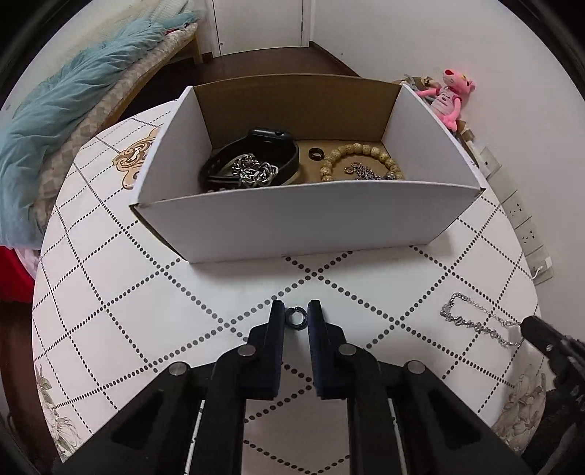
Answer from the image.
point (x=308, y=78) depth (from camera): 0.138 meters
depth reading for point (x=381, y=73): 0.845 meters
distance camera to point (x=222, y=192): 0.081 meters
point (x=362, y=85) z distance from camera: 0.142 meters
point (x=286, y=300) distance from lens: 0.136 meters
which farther point (x=238, y=225) vs point (x=129, y=153): point (x=129, y=153)
dist point (x=238, y=225) to point (x=129, y=153): 0.224 meters
point-to-point distance point (x=222, y=192)–point (x=362, y=85): 0.153 meters
